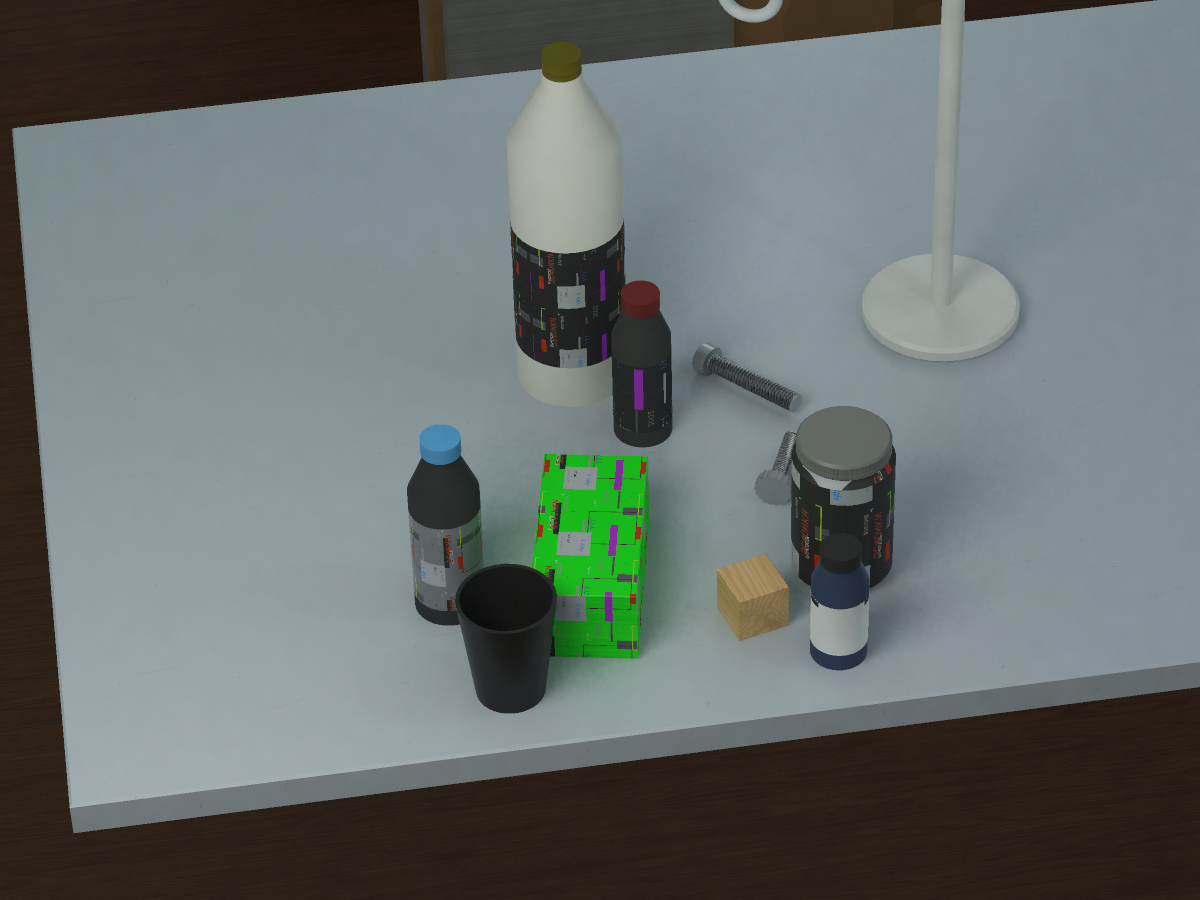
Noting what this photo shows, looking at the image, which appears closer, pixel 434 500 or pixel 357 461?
pixel 434 500

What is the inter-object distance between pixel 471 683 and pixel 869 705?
29.2 centimetres

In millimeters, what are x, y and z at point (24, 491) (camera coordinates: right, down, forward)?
(-635, 46, 4519)

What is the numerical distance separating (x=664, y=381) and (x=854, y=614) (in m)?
0.290

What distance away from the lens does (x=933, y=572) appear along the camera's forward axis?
3079mm

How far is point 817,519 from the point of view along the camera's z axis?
118.65 inches

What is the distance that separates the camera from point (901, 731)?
421.0 cm

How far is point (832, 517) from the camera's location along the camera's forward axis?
3006 mm

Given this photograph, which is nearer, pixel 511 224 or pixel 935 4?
pixel 511 224

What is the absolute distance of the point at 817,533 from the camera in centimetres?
302.3

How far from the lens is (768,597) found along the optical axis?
9.879ft

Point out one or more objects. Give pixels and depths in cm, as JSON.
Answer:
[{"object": "bottle", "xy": [443, 524], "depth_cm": 298.0}]

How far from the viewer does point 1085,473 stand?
10.365ft

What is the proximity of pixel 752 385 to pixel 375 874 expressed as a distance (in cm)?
103.5

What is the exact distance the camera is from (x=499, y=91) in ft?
11.643

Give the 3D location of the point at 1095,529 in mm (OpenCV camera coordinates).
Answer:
(377, 60, 3111)

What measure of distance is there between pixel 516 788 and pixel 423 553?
3.894ft

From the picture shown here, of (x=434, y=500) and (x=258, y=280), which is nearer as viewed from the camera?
(x=434, y=500)
